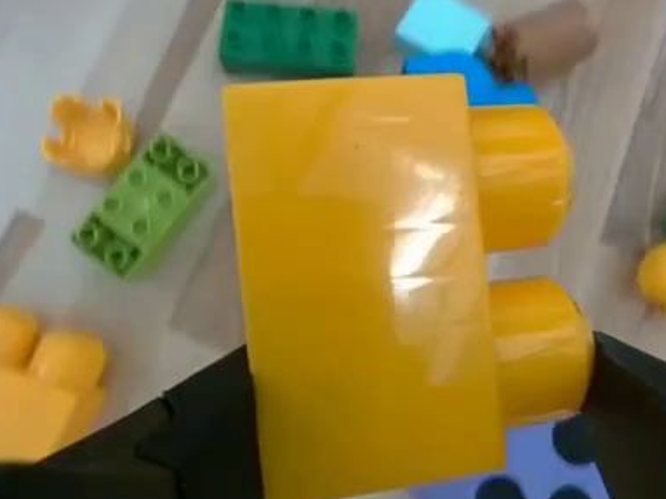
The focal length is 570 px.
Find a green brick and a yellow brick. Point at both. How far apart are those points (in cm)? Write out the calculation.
Green brick: at (294, 42), depth ≈ 26.3 cm
Yellow brick: at (348, 148), depth ≈ 8.7 cm
Difference in the image plane ≈ 9.0 cm
Depth difference = 26.3 - 8.7 = 17.6 cm
Total distance = sqrt(difference in the image plane^2 + depth difference^2) = sqrt(9.0^2 + 17.6^2) = 19.8 cm
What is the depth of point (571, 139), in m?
0.287
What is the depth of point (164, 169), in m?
0.254
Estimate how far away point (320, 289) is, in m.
0.086
